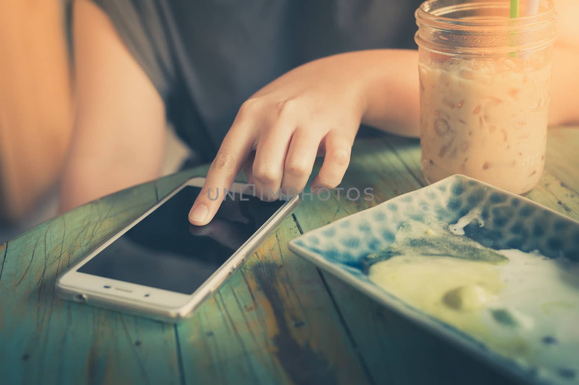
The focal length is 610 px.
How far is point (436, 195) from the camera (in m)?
0.349
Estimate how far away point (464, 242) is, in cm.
32.6
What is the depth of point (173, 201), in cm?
40.0
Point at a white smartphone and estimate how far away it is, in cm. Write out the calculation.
Location: (174, 253)
Opposite edges: (66, 299), (298, 198)
Span in the image = sqrt((298 - 66)**2 + (299 - 198)**2) = 253 px
True span ~ 14.0 cm
Depth = focal length * true span / span in the image = 610 * 14.0 / 253 = 33.8 cm
